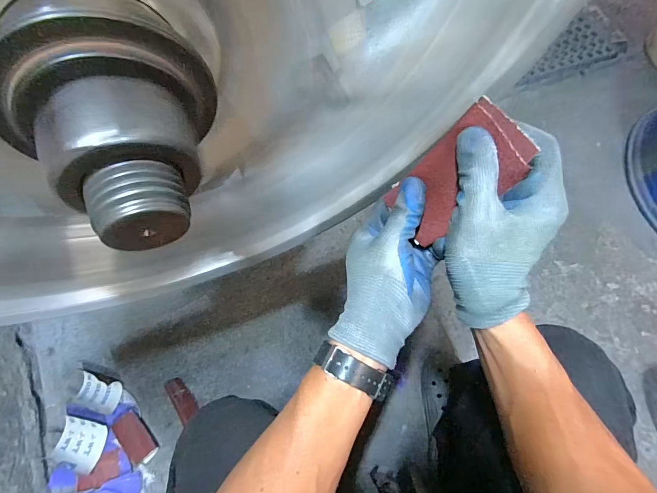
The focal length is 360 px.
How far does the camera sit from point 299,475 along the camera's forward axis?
0.889ft

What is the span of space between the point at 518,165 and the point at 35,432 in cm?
90.1

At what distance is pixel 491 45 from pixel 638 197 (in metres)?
0.892

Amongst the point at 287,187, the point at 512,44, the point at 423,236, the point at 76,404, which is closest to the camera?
the point at 512,44

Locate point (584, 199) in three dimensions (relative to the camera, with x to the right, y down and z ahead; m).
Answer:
(0.627, -0.116, 0.890)

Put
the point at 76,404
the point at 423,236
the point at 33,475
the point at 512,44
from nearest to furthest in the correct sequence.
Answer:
the point at 512,44, the point at 423,236, the point at 33,475, the point at 76,404

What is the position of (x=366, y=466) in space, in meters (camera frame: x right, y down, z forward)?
(0.073, 0.430, 0.701)

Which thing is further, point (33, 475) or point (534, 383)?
point (33, 475)

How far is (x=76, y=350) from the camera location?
77.3cm

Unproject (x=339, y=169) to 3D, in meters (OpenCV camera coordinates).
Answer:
(0.012, -0.082, 0.384)

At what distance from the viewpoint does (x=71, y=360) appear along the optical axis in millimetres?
767

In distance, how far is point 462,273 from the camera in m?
0.281

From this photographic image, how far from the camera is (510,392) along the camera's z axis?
0.954 feet

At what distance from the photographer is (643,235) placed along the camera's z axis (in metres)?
0.868

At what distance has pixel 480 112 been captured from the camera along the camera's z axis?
0.273m

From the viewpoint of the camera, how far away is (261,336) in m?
0.786

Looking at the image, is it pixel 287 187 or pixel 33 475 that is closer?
pixel 287 187

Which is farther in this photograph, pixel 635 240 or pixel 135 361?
pixel 635 240

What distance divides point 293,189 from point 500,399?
28.2 cm

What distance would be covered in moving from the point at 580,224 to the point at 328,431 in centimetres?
85.7

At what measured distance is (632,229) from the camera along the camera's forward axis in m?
0.870

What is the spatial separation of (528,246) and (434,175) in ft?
0.322

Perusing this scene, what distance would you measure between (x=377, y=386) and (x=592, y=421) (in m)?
0.166
